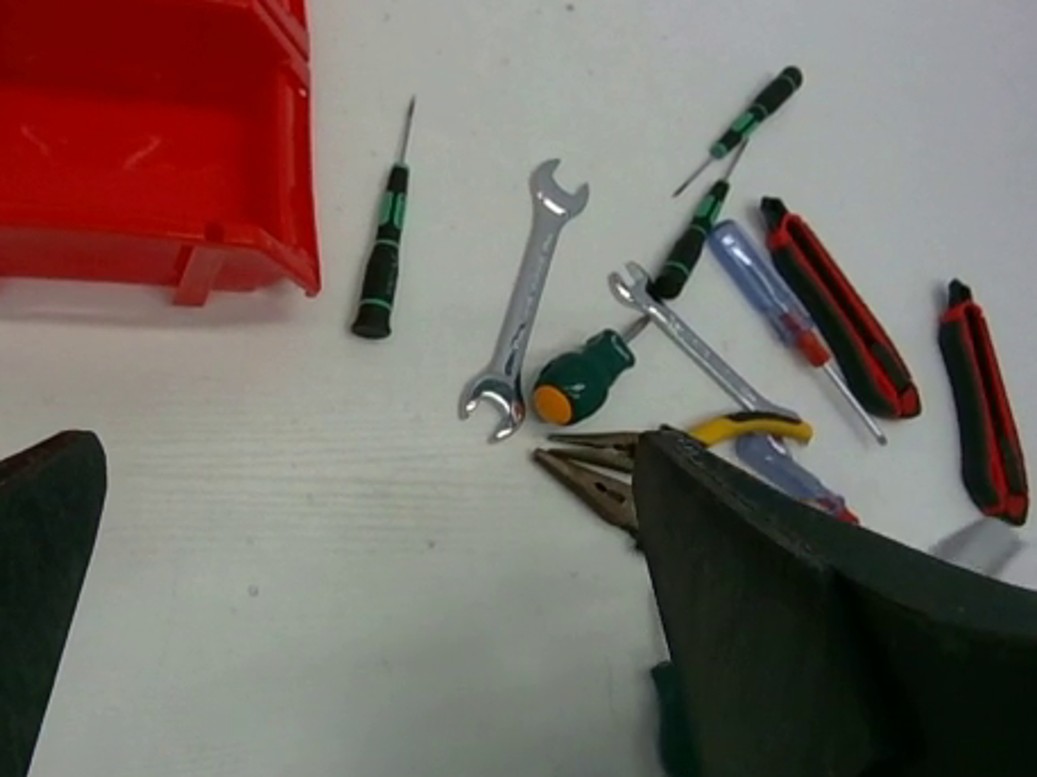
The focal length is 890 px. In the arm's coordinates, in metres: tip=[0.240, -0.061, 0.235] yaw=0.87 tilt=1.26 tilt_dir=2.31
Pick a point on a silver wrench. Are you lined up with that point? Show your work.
Silver wrench: pixel (496, 383)
Where the gripper would land if lowered straight down: (180, 582)
Offset right in the picture ≈ 0.148 m
Offset up in the picture ≈ 0.100 m
Picture right, in the arm's axes = (cos(yaw), sin(yaw)) = (cos(0.87), sin(0.87)) = (0.645, 0.764)
Picture up, in the arm's axes = (-sin(yaw), cos(yaw)) = (-0.764, 0.645)
Move = offset right · picture right + offset up · picture up = 0.148 · (0.645, 0.764) + 0.100 · (-0.764, 0.645) = (0.019, 0.178) m
Target = tip + move = (0.240, -0.061) + (0.019, 0.178) = (0.259, 0.117) m
Length of the move = √(0.019² + 0.178²) = 0.179 m
Lined up (within 0.02 m)? 0.179 ≥ 0.02, so no
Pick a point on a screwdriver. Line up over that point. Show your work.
Screwdriver: pixel (734, 248)
Where the gripper would land if lowered straight down: (180, 582)
Offset right in the picture ≈ 0.306 m
Offset up in the picture ≈ 0.200 m
Picture right, in the arm's axes = (cos(yaw), sin(yaw)) = (cos(0.87), sin(0.87)) = (0.645, 0.764)
Picture up, in the arm's axes = (-sin(yaw), cos(yaw)) = (-0.764, 0.645)
Move = offset right · picture right + offset up · picture up = 0.306 · (0.645, 0.764) + 0.200 · (-0.764, 0.645) = (0.045, 0.363) m
Target = tip + move = (0.240, -0.061) + (0.045, 0.363) = (0.285, 0.302) m
Length of the move = √(0.045² + 0.363²) = 0.366 m
Lined up before the move (within 0.02 m)? 0.366 ≥ 0.02, so no
